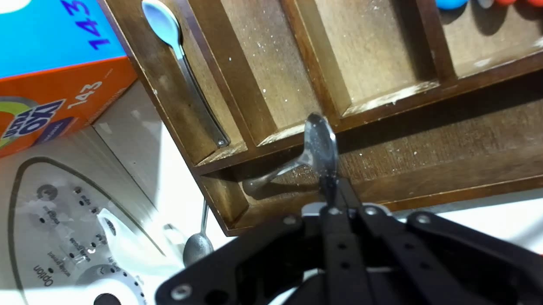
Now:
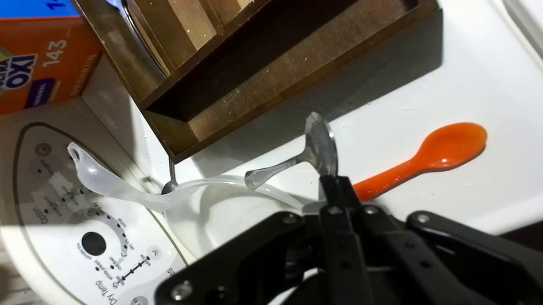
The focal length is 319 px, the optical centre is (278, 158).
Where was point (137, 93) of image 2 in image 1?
[191, 154]
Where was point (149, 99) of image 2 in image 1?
[209, 167]
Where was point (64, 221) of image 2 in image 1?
[72, 282]
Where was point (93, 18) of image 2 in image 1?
[144, 61]
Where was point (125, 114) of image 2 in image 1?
[152, 156]
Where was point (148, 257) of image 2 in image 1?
out of view
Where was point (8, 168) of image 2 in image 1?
[2, 218]
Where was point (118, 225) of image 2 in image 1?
[136, 283]
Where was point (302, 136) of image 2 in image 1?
hidden
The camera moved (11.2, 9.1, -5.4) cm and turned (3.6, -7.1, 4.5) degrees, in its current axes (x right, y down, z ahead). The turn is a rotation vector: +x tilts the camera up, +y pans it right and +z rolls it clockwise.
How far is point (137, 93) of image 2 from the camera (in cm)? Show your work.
Same point in image 1: (191, 154)
Lens distortion: small
Without the rotation = (191, 154) rotated by (-3.6, 7.1, -4.5) degrees = (233, 179)
Parallax in x = 233 - 137 = 96 px
Pixels from centre = 233 - 278 = -45 px
Depth = (focal length * move right - pixels from centre * move ahead) / parallax = (319 * 11.2 - (-45) * (-5.4)) / 96 = (3572.8 - 243) / 96 = 3329.8 / 96 = 34.7 cm
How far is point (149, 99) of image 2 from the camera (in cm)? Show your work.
Same point in image 1: (209, 167)
Lens distortion: small
Without the rotation = (209, 167) rotated by (-3.6, 7.1, -4.5) degrees = (251, 191)
Parallax in x = 251 - 149 = 102 px
Pixels from centre = 251 - 278 = -27 px
Depth = (focal length * move right - pixels from centre * move ahead) / parallax = (319 * 11.2 - (-27) * (-5.4)) / 102 = (3572.8 - 145.8) / 102 = 3427 / 102 = 33.6 cm
